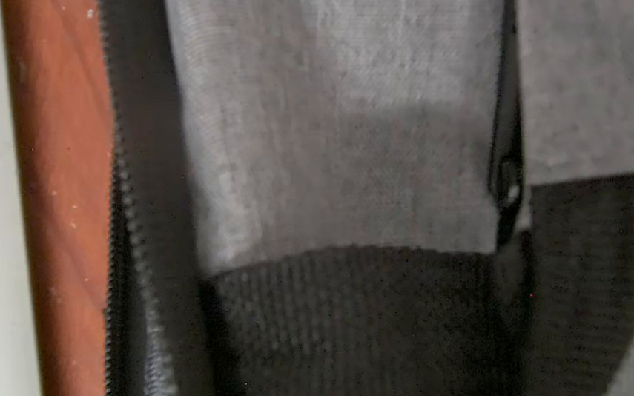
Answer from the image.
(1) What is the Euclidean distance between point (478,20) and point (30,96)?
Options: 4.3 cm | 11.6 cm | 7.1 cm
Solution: 11.6 cm
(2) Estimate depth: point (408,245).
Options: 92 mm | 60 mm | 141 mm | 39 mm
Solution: 92 mm
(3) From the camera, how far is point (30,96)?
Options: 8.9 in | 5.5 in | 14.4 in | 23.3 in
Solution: 5.5 in
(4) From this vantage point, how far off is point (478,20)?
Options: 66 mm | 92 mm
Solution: 92 mm
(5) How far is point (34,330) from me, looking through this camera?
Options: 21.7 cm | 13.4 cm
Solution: 13.4 cm
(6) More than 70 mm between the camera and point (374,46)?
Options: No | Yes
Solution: Yes
